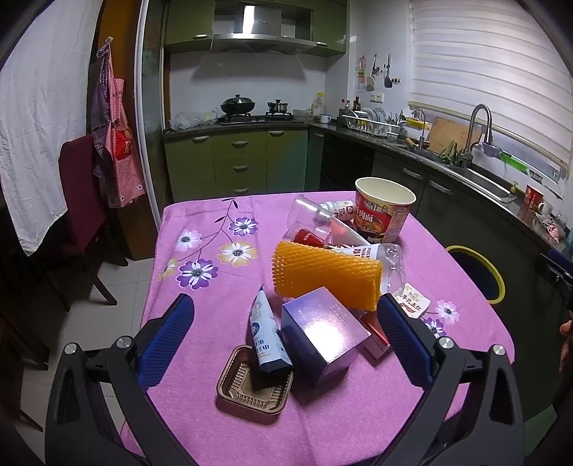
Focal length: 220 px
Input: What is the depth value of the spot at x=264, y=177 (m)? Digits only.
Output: 1.965
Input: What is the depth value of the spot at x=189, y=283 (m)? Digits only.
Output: 0.328
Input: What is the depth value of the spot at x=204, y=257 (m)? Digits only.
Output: 0.384
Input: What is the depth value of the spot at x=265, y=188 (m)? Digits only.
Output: 2.029
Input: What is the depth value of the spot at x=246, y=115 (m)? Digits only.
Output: 1.806
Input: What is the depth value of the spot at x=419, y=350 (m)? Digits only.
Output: 0.064
